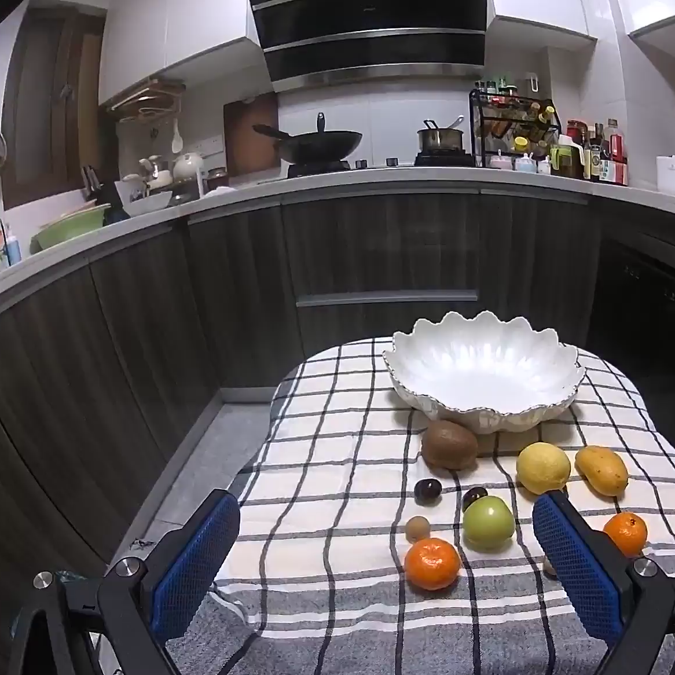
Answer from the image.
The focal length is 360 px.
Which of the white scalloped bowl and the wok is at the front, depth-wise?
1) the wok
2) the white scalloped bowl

2

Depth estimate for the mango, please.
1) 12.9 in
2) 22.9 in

1

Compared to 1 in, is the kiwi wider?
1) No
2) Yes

2

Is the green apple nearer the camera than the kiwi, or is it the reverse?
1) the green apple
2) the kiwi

1

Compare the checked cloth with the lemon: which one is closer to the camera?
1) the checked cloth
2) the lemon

1

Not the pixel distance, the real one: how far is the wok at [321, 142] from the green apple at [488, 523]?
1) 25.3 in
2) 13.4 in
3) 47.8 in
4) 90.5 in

3

